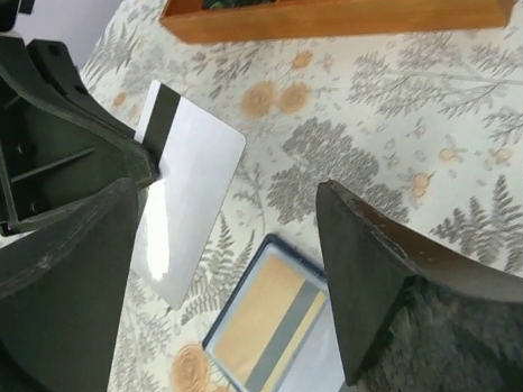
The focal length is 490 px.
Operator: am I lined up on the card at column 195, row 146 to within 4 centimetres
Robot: yes
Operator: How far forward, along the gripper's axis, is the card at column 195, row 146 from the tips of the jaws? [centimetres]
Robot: The card at column 195, row 146 is 3.5 centimetres ahead.
